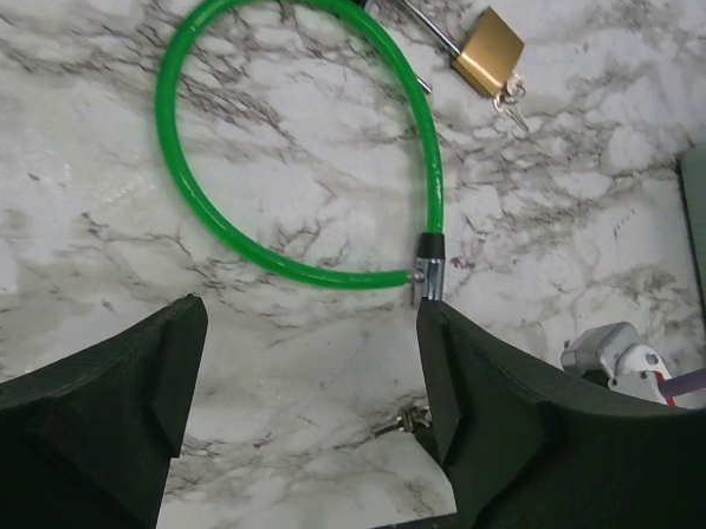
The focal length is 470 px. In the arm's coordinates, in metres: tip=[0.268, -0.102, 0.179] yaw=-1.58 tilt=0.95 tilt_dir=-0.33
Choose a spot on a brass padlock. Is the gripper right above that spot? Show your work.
Brass padlock: at (486, 60)
Spot straight below the gripper: (216, 280)
Error right in the picture ≈ 0.202 m
Error up in the picture ≈ 0.168 m
Picture right, in the arm's axes = (cos(yaw), sin(yaw)) = (cos(-1.58), sin(-1.58)) = (-0.009, -1.000)
Picture up, in the arm's axes = (-sin(yaw), cos(yaw)) = (1.000, -0.009)
Move = error right × picture right + error up × picture up = 0.202 × (-0.009, -1.000) + 0.168 × (1.000, -0.009) = (0.166, -0.204) m
New position = tip + move = (0.268, -0.102) + (0.166, -0.204) = (0.434, -0.306) m
Length of the move = √(0.166² + (-0.204)²) = 0.263 m
Lined up (within 0.02 m)? 0.263 ≥ 0.02, so no
